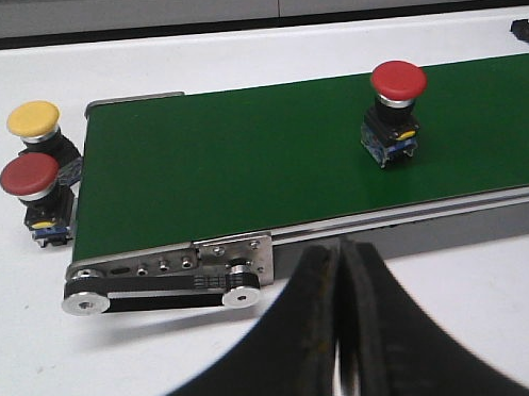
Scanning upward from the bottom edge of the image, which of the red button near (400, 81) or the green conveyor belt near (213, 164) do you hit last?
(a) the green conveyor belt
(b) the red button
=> (b) the red button
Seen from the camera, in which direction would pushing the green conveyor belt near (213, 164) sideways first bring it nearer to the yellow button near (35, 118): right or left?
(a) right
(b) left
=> (b) left
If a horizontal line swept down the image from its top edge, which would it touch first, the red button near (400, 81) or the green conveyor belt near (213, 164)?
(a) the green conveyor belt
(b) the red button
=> (b) the red button
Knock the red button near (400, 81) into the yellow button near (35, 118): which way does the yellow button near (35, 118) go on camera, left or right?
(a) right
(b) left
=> (b) left
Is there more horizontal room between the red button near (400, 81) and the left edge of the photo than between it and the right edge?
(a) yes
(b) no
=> (a) yes
